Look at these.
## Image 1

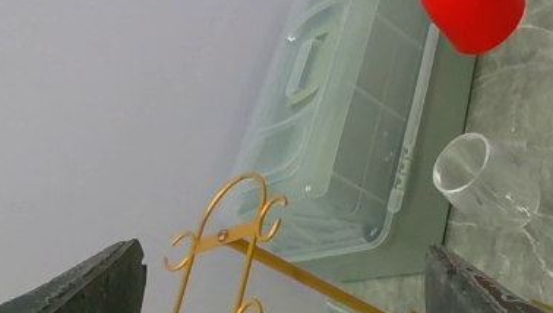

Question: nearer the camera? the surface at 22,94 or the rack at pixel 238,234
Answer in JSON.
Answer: {"result": "rack at pixel 238,234"}

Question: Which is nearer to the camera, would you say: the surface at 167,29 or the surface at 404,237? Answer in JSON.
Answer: {"result": "surface at 404,237"}

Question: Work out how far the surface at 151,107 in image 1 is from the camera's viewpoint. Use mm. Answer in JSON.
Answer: {"result_mm": 797}

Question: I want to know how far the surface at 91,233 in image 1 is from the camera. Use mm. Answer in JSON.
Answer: {"result_mm": 722}

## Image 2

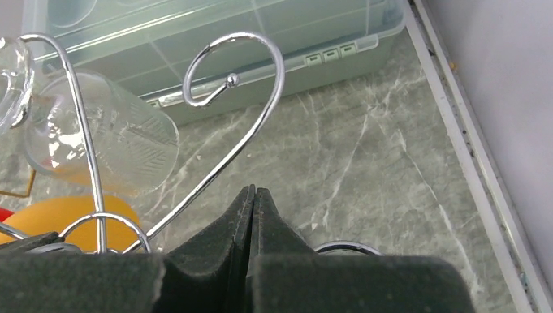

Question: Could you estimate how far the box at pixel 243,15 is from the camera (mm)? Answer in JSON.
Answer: {"result_mm": 346}

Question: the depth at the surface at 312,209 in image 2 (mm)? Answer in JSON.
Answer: {"result_mm": 464}

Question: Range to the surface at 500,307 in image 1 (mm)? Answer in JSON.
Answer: {"result_mm": 99}

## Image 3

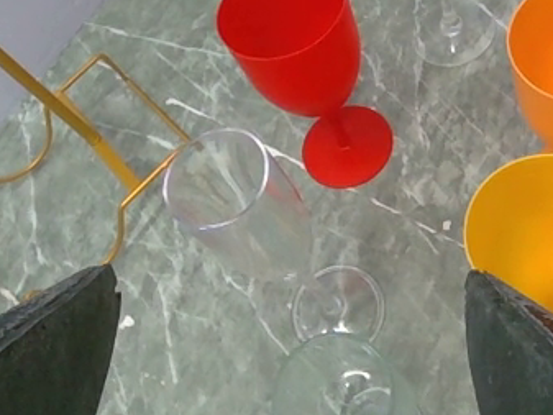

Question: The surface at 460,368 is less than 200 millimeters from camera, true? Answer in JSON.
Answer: {"result": false}

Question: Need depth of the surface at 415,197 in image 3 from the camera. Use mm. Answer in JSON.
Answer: {"result_mm": 526}

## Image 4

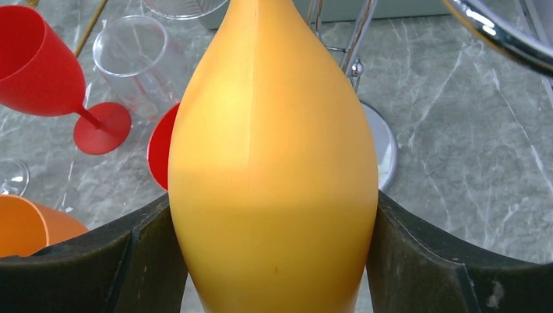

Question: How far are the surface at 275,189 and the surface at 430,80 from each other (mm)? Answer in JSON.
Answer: {"result_mm": 411}

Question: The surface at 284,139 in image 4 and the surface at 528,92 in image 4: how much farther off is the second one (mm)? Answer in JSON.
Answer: {"result_mm": 325}

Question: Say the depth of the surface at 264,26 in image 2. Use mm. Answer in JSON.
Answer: {"result_mm": 362}

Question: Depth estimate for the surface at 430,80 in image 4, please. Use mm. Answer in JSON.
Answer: {"result_mm": 425}

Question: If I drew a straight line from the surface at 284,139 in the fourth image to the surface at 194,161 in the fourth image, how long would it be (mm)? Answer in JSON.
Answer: {"result_mm": 25}

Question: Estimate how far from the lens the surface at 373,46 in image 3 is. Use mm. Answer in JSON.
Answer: {"result_mm": 601}

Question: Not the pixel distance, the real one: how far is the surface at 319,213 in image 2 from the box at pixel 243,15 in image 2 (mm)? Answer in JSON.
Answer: {"result_mm": 259}

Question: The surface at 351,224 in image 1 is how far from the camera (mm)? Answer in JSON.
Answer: {"result_mm": 675}

